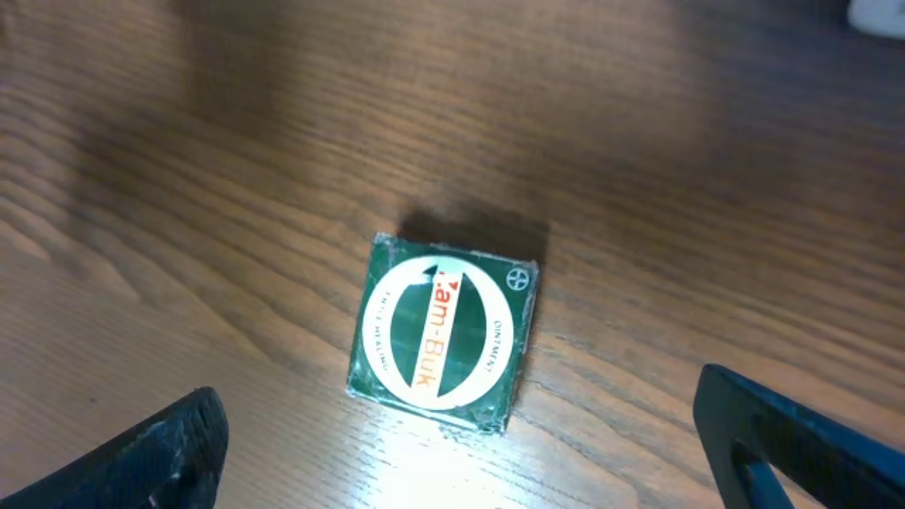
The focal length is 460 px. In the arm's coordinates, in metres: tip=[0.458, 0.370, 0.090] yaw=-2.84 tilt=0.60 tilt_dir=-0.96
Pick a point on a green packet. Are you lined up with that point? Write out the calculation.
Green packet: at (447, 301)
Spot straight below the gripper: (489, 376)
Offset right in the picture ≈ -0.015 m
Offset up in the picture ≈ 0.027 m
Picture right, in the arm's axes = (cos(yaw), sin(yaw)) = (cos(-2.84), sin(-2.84)) = (-0.955, -0.297)
Picture up, in the arm's axes = (-sin(yaw), cos(yaw)) = (0.297, -0.955)
Move = offset right · picture right + offset up · picture up = -0.015 · (-0.955, -0.297) + 0.027 · (0.297, -0.955) = (0.022, -0.021) m
Goal = tip + move = (0.458, 0.370) + (0.022, -0.021) = (0.480, 0.349) m
Distance to move = √(0.022² + (-0.021)²) = 0.030 m
Lined up (within 0.02 m)? 0.030 ≥ 0.02, so no
